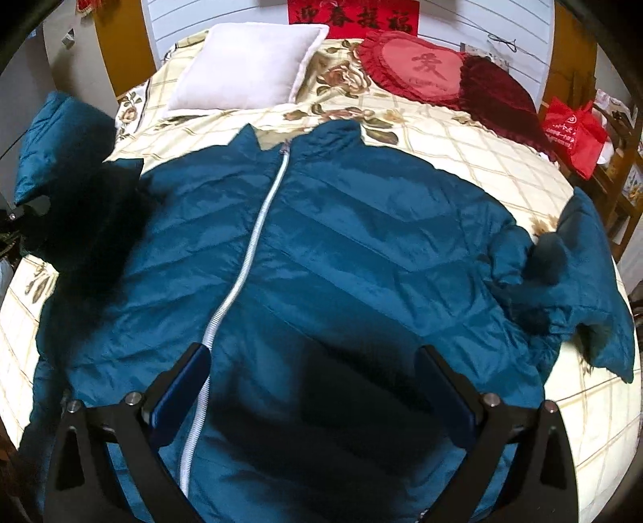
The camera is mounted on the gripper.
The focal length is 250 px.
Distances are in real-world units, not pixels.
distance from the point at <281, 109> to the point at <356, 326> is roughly 52.7 cm
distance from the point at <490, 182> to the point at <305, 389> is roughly 40.8 cm
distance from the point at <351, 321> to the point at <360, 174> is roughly 16.9 cm
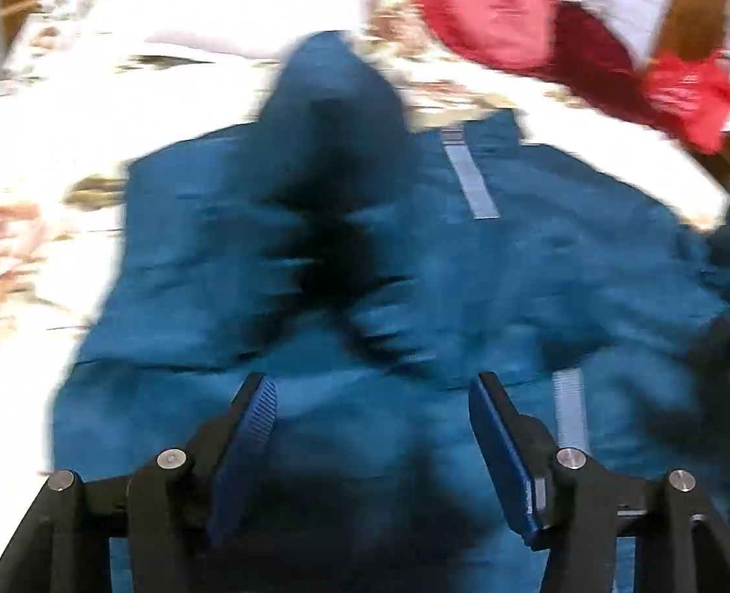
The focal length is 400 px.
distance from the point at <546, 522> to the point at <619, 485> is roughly 2.1 cm
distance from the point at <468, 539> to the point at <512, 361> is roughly 10.2 cm
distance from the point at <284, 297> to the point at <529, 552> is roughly 17.6 cm
